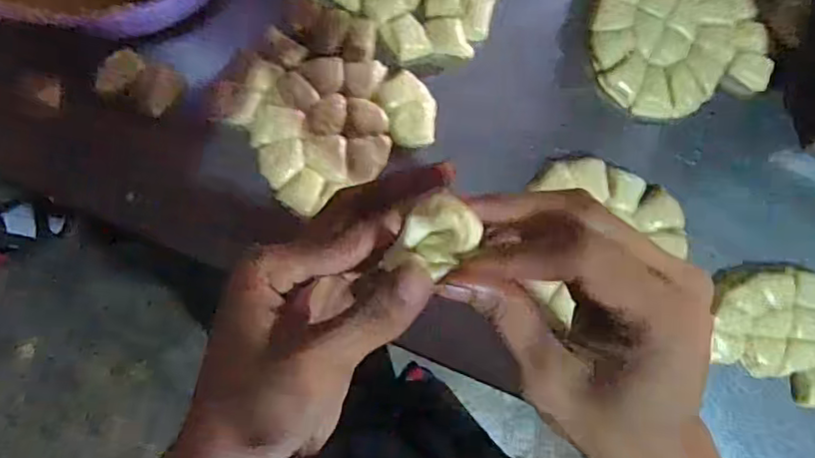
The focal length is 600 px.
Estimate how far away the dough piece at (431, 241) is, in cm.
23.6
